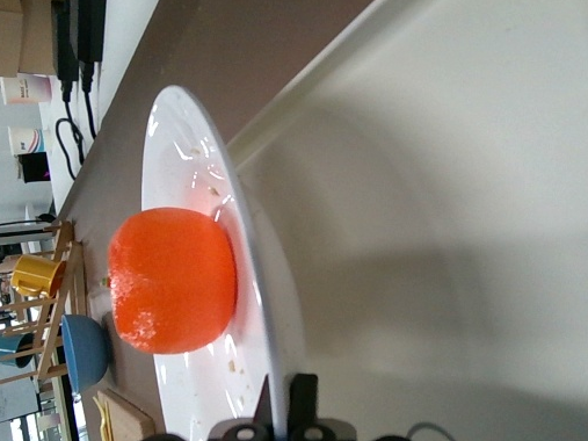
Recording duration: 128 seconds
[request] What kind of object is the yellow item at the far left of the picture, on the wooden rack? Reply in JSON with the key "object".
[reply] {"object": "mug"}
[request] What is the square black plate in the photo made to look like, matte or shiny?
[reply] The plate is white and round, and looks shiny.
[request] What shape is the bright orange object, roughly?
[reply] A rounded block
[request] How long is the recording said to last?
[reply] The recording lasts 128 seconds.
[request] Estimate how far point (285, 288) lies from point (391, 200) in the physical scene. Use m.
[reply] approx 0.053 metres
